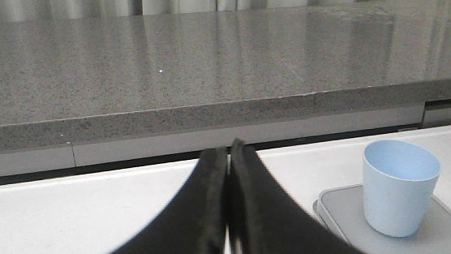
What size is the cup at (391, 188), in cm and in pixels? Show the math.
True size ≈ 10.0 cm
Endpoints: (377, 229), (408, 143)
Size in the image = √((408 - 377)² + (229 - 143)²) = 91 px
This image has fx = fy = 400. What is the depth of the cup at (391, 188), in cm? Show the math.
Depth = focal length · true size / size in the image = 400 · 10.0 / 91 = 44.0 cm
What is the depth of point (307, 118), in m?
0.661
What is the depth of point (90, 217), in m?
0.523
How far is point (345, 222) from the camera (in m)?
0.454
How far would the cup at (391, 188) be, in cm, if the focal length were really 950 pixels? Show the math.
Depth = focal length · true size / size in the image = 950 · 10.0 / 91 = 104.4 cm
